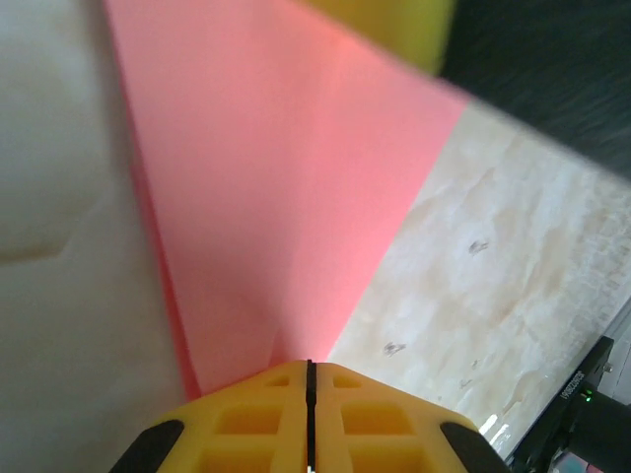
closer: point x=472, y=312 or point x=159, y=155: Point x=159, y=155.
closer: point x=300, y=236 or point x=395, y=328: Point x=300, y=236.
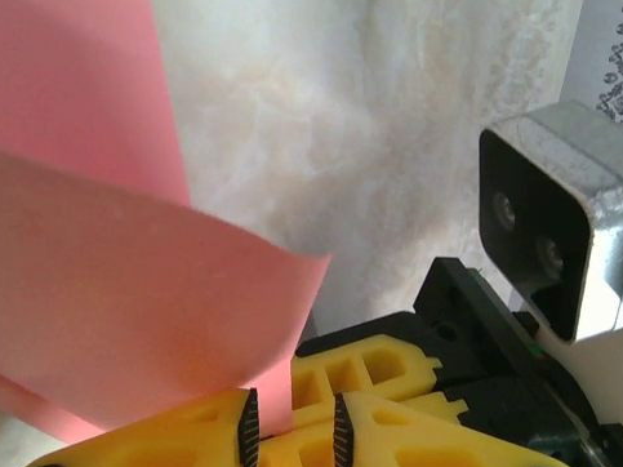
closer: point x=161, y=81 or point x=476, y=250: Point x=161, y=81.
closer: point x=168, y=63 or point x=497, y=182: Point x=168, y=63.
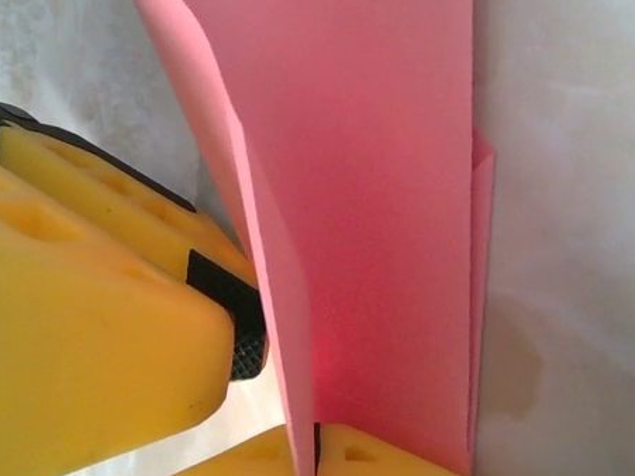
closer: point x=127, y=55 or point x=316, y=437: Point x=316, y=437.
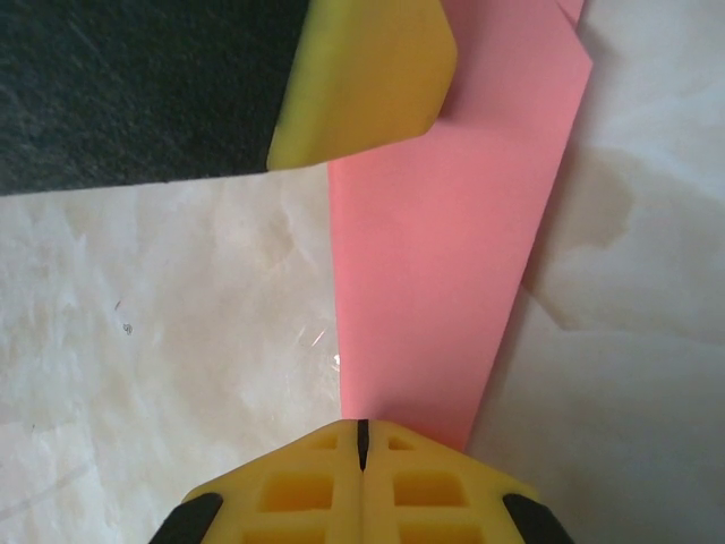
closer: point x=401, y=354 or point x=705, y=453: Point x=705, y=453.
